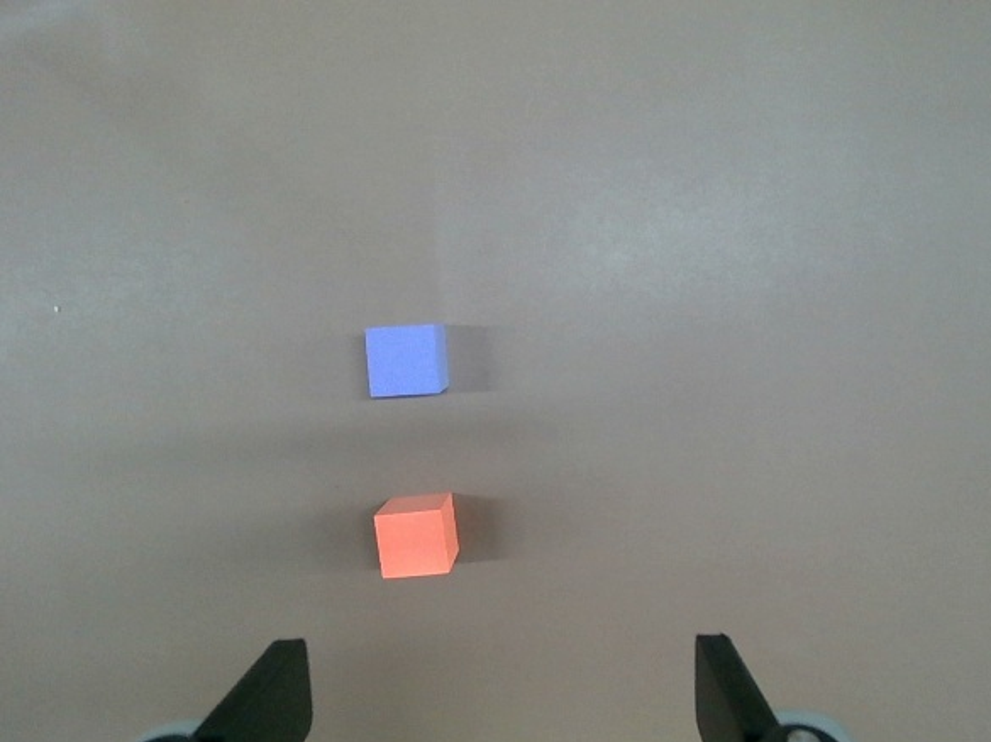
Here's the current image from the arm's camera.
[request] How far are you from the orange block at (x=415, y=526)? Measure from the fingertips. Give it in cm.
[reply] 44.8 cm
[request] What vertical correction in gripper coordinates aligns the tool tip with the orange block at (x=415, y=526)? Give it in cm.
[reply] 9.6 cm down
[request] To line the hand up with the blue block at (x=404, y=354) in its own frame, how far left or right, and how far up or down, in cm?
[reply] 10.9 cm left; 5.9 cm up
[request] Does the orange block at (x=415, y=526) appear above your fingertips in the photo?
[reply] yes
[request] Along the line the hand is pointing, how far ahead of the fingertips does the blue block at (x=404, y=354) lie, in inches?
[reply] 16.4 in
